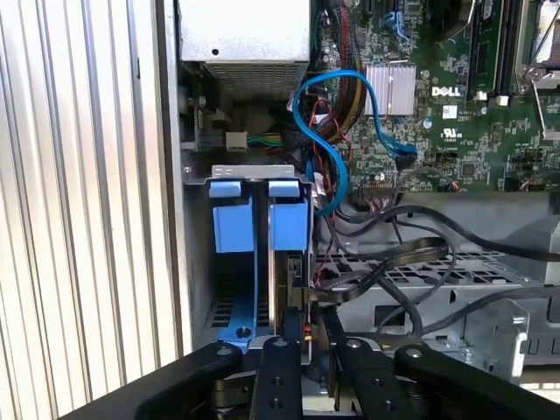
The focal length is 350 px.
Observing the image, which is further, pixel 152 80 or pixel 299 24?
pixel 152 80

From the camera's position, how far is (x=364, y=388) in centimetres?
7.9

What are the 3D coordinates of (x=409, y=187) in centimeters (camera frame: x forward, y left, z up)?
(33.0, -12.4, 2.6)

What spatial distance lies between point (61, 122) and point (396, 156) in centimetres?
31.3

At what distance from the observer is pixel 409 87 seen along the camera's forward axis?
307 mm

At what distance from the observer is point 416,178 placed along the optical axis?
0.329 m

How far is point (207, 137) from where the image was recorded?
7.69 inches

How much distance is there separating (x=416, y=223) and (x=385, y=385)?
0.964 ft

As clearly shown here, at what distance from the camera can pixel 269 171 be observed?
0.612ft

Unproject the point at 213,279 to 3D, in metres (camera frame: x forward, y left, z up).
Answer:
(0.282, 0.053, -0.053)

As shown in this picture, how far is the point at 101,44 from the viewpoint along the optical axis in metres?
0.309

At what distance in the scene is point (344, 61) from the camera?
0.798 ft

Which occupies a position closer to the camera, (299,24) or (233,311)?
(299,24)

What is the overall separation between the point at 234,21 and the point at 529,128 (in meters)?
0.306

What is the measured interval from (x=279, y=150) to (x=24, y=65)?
0.812ft

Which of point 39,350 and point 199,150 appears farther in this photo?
point 39,350

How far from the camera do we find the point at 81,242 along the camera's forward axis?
0.338m

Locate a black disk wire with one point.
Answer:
(364, 284)
